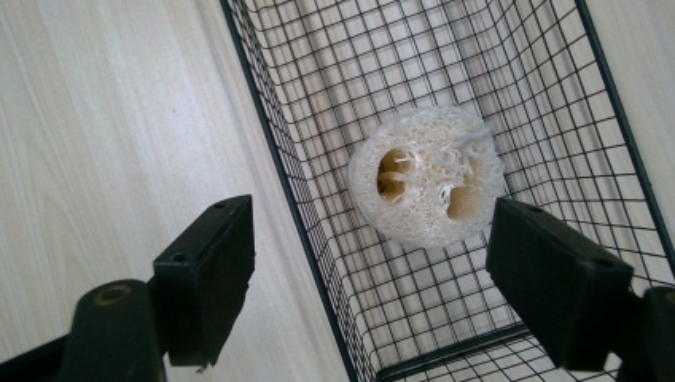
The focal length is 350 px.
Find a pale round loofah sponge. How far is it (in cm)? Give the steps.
Position in the image: (425, 166)
Opposite edges: (357, 203), (495, 154)
Span in pixels = √((495 - 357)² + (203 - 154)²) = 146 px
Physical span ≈ 5.9 cm
Depth = focal length · physical span / span in pixels = 350 · 5.9 / 146 = 14.1 cm
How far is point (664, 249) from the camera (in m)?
0.15
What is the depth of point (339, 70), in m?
0.23
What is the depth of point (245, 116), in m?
0.23
